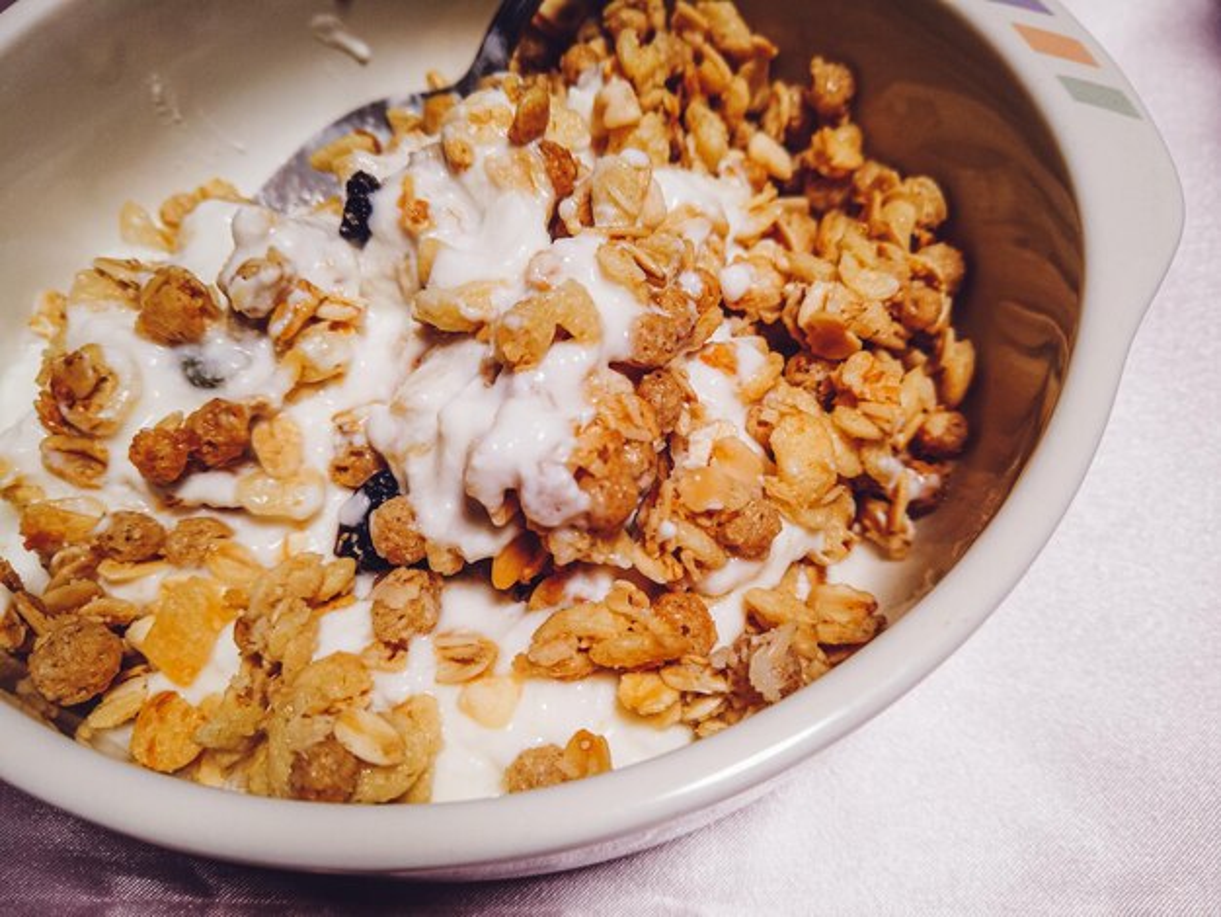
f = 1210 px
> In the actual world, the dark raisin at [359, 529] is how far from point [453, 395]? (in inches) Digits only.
0.8
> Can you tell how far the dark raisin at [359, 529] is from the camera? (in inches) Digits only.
5.8
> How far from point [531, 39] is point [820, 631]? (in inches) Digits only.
4.0
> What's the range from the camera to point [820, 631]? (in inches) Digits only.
5.3
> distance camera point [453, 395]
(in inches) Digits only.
5.6
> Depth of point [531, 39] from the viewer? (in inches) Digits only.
7.2
